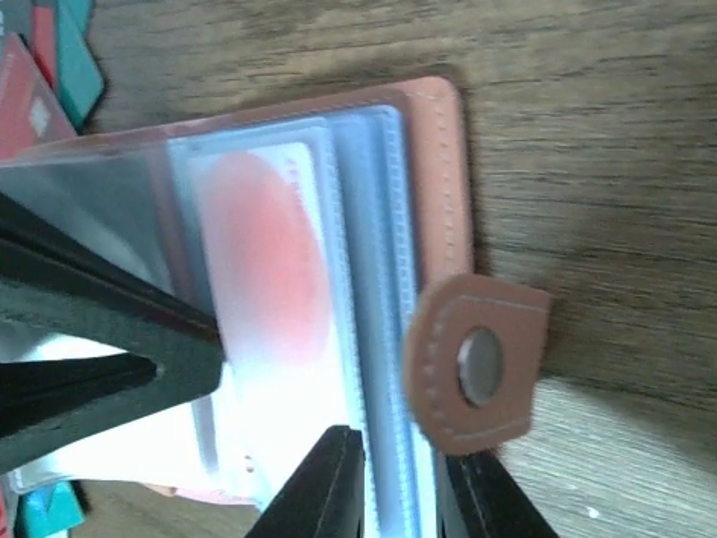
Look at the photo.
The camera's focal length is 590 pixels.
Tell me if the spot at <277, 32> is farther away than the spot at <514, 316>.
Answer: Yes
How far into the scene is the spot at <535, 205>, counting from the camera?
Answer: Around 4.0 in
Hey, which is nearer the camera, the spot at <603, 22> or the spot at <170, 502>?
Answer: The spot at <603, 22>
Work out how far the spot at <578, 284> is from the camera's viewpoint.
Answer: Around 3.9 in
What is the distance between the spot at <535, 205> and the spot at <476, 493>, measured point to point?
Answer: Around 2.0 in
